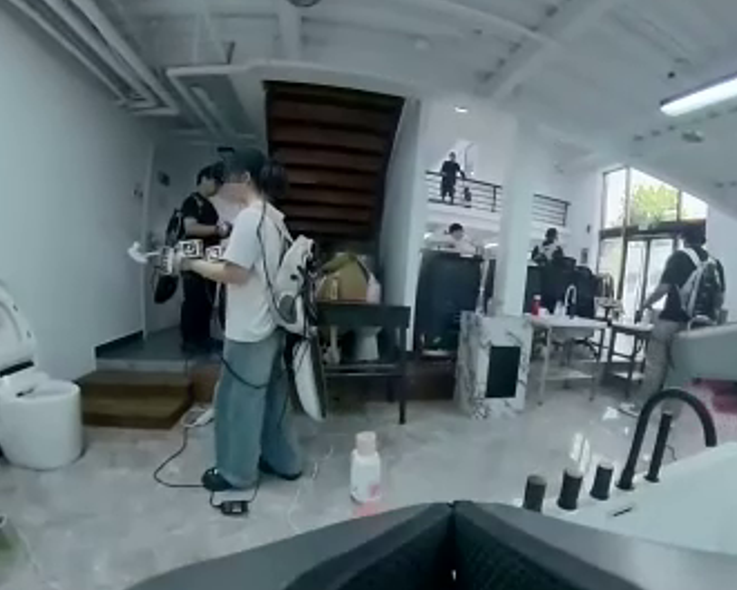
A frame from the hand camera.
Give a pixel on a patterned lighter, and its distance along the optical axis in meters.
I can't find the patterned lighter in this picture.
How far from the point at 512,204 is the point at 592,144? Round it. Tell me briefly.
That's roughly 1.2 metres.
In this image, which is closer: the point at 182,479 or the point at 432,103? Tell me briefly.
The nearer one is the point at 182,479.
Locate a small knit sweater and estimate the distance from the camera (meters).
This photo doesn't show any small knit sweater.
